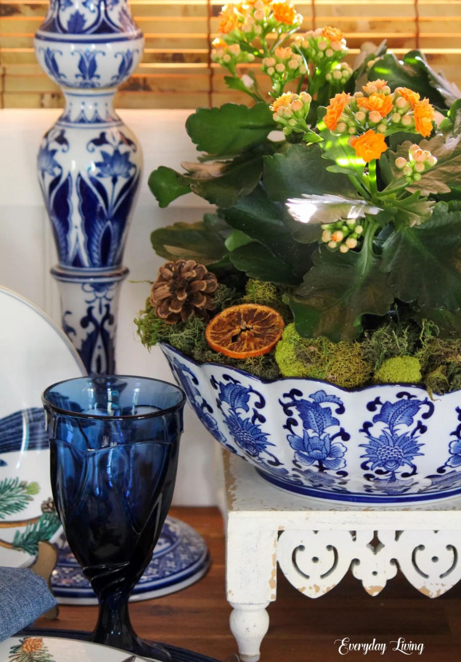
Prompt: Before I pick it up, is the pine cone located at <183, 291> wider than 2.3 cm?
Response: yes

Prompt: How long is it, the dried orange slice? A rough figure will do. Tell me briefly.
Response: Looks like 6 cm.

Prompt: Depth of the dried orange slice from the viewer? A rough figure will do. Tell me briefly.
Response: 95 cm from the camera.

